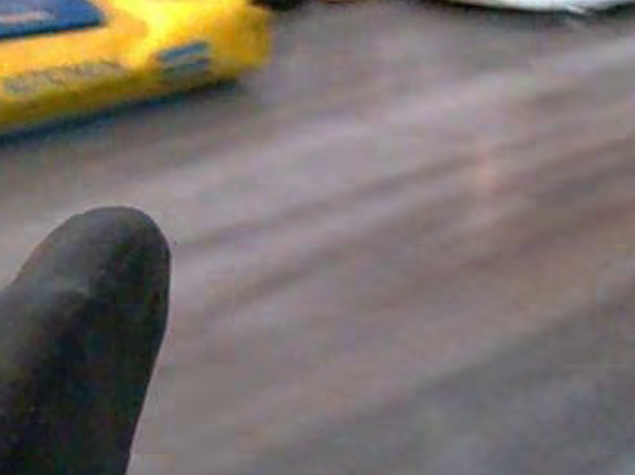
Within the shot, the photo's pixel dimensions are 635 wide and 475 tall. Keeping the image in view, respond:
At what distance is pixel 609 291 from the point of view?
0.840ft

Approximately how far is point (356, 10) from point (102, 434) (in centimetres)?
56.5

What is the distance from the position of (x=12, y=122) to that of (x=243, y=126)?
0.390 feet

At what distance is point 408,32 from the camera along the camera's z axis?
0.546m

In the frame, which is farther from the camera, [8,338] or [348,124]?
[348,124]

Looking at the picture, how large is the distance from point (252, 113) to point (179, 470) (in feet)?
0.851

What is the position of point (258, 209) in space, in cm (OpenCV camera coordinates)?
(-2.5, -1.2, 33.1)

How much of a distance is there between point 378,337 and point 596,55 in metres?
0.312

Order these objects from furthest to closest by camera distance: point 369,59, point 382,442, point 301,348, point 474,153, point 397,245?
point 369,59 → point 474,153 → point 397,245 → point 301,348 → point 382,442

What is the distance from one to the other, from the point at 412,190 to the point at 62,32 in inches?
8.60

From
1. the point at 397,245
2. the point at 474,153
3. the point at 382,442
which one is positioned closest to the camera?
the point at 382,442

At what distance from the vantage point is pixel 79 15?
0.432 meters

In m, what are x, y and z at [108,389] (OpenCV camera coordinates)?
(-0.021, 0.016, 0.081)

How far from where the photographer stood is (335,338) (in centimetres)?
24.9

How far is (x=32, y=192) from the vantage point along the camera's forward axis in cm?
36.6

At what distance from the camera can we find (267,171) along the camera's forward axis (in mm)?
363

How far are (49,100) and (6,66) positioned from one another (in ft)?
0.085

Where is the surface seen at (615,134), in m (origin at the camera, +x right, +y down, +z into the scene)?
(0.147, -0.051, 0.370)

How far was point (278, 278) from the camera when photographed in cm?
28.2

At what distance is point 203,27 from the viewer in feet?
1.420

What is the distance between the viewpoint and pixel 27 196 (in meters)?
0.362

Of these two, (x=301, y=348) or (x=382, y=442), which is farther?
(x=301, y=348)

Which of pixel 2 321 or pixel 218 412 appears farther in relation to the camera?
pixel 218 412
